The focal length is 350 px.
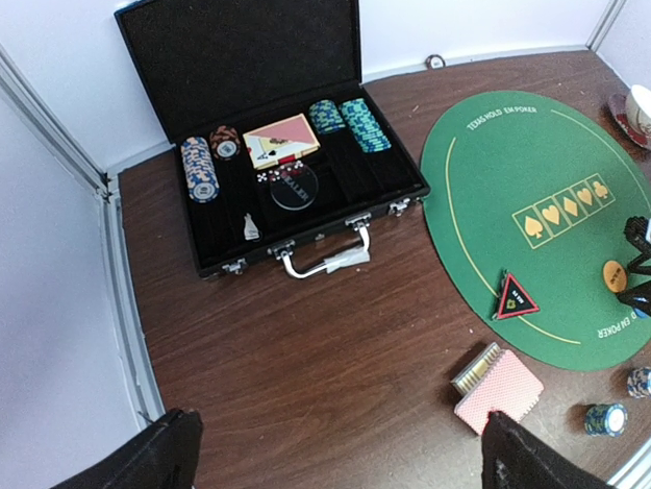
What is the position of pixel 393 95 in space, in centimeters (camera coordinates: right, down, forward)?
(10.9, -24.2, 52.7)

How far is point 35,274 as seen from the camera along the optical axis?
0.975ft

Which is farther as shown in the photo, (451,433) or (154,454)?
(451,433)

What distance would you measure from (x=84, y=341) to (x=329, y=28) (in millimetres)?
513

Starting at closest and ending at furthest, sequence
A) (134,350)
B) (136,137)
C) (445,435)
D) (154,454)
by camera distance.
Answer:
1. (154,454)
2. (445,435)
3. (134,350)
4. (136,137)

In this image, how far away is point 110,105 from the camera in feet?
1.352

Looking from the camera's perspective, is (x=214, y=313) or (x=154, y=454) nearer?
(x=154, y=454)

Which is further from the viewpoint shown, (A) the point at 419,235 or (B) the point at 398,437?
(A) the point at 419,235

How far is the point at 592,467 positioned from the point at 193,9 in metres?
0.740

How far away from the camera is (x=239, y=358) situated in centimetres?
37.3

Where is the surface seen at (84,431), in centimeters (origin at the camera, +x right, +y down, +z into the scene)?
(-26.1, 19.8, 27.9)

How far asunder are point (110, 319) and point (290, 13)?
1.575 ft

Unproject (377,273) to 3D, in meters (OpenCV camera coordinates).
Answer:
(0.061, 0.034, 0.409)

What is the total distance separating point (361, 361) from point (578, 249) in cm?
34.7

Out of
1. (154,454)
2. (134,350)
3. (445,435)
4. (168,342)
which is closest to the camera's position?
(154,454)

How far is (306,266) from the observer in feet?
1.356

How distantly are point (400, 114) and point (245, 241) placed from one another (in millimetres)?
305

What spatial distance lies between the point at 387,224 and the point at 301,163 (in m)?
0.138

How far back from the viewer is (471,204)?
1.445 ft

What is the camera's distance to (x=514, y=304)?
376mm

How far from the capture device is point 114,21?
310mm

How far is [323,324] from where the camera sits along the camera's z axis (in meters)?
0.386

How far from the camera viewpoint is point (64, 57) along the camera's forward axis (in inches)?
12.31
